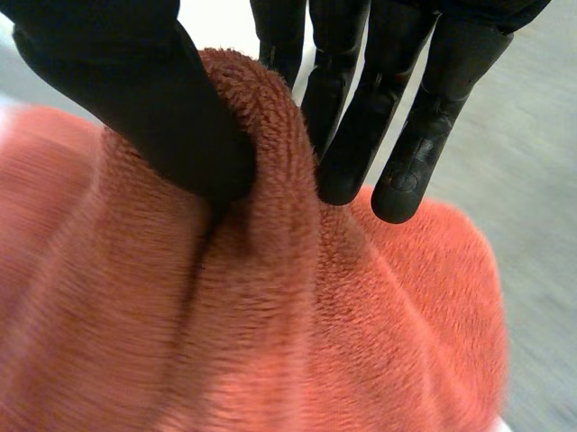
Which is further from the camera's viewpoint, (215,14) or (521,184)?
(215,14)

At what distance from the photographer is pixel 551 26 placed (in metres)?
0.531

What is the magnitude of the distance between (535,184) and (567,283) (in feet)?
0.465

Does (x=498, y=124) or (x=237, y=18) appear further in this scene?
(x=237, y=18)

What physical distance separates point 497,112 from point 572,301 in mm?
294

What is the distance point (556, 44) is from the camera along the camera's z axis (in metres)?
0.524

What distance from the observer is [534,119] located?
52.3 centimetres

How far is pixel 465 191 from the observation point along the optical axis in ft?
1.844

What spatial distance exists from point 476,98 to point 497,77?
4.2 cm

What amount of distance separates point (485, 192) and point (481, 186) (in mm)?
10

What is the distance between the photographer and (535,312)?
48.0 centimetres

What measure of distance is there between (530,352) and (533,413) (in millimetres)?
77

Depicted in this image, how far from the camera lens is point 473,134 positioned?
57.0cm

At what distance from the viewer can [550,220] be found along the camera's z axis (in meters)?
0.490

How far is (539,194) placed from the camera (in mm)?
502

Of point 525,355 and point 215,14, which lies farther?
point 215,14

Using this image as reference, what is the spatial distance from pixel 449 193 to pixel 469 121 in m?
0.123

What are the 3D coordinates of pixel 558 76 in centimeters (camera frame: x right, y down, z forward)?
(40.0, -20.0, 51.5)

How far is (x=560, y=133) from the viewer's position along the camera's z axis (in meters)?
0.501

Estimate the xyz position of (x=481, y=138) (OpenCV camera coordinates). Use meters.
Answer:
(0.313, -0.120, 0.561)

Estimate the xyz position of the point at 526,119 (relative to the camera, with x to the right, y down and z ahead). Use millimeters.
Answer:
(363, -141, 528)
